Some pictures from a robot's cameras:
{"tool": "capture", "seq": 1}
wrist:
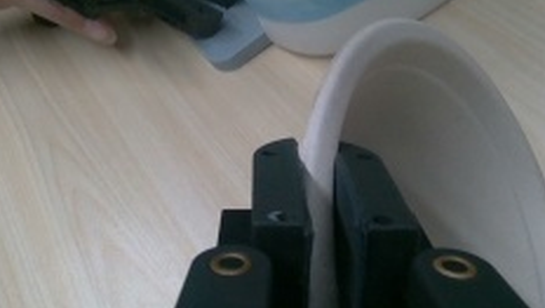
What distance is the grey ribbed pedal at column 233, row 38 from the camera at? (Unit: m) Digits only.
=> 0.286
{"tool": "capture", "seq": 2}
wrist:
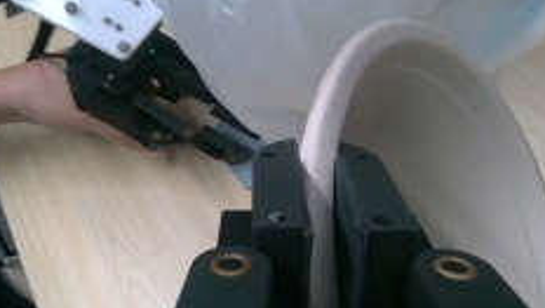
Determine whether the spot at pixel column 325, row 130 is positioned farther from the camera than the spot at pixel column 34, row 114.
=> No.
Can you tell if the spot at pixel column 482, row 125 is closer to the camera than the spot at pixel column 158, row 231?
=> Yes.
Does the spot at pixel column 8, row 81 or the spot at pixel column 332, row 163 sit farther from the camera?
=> spot at pixel column 8, row 81
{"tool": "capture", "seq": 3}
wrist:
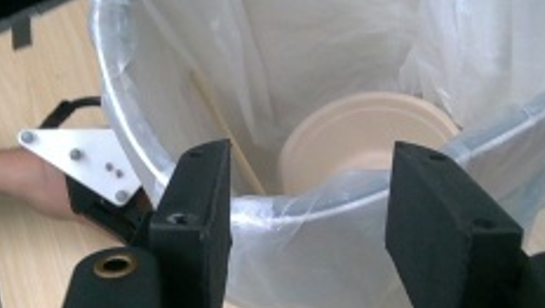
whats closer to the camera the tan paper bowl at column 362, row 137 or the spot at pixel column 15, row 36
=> tan paper bowl at column 362, row 137
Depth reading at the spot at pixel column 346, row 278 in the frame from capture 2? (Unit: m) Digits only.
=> 0.082
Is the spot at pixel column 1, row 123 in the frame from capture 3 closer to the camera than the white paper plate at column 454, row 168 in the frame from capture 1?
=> No.
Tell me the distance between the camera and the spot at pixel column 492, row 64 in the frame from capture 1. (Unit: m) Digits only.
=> 0.249
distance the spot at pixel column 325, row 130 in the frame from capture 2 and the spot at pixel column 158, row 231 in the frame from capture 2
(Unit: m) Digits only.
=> 0.290
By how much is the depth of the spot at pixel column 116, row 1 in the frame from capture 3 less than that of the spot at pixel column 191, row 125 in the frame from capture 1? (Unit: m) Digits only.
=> 0.047
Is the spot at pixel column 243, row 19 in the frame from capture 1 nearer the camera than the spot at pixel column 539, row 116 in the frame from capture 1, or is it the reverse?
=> spot at pixel column 539, row 116 in the frame from capture 1
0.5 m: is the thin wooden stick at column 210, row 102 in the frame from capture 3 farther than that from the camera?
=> No.
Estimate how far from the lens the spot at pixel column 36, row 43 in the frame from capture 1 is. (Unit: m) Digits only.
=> 0.348
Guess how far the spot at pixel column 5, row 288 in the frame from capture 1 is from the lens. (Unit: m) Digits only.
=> 0.258
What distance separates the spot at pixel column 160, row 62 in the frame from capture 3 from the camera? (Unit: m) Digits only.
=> 0.266
